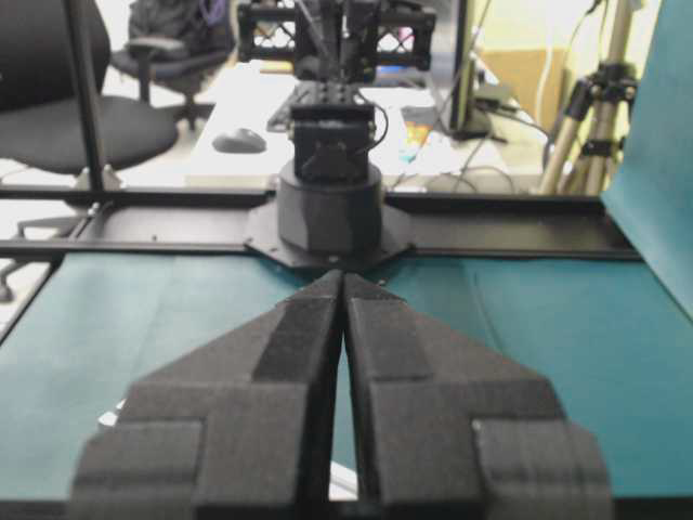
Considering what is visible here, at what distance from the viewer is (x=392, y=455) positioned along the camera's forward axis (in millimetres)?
72

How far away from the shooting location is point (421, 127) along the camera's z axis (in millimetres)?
1411

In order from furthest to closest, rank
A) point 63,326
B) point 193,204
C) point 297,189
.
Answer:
point 193,204
point 297,189
point 63,326

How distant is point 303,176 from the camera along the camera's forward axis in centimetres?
79.9

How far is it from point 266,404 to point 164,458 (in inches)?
0.51

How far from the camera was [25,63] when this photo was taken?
210.9cm

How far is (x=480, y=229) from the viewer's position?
0.906 metres

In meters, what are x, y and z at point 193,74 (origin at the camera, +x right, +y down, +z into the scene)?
(-0.662, -0.872, 3.129)

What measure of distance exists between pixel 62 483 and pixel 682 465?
0.468 metres

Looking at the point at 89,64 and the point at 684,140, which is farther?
the point at 89,64

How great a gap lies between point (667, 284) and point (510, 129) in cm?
73.9

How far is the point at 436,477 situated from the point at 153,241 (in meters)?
0.828

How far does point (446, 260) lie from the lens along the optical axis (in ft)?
2.725

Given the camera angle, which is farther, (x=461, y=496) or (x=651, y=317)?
(x=651, y=317)

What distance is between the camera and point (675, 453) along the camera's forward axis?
1.818ft

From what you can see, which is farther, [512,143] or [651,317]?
[512,143]

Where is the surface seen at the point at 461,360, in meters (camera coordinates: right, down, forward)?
(0.016, 0.012, 0.092)

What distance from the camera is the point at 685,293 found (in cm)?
75.1

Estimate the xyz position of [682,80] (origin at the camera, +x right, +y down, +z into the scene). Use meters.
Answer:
(0.373, -0.208, 0.769)

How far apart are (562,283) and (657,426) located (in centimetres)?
23.7

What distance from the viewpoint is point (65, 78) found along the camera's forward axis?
222.1 cm

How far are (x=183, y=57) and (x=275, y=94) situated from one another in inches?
69.60

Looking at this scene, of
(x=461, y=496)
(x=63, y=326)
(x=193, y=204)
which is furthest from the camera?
(x=193, y=204)
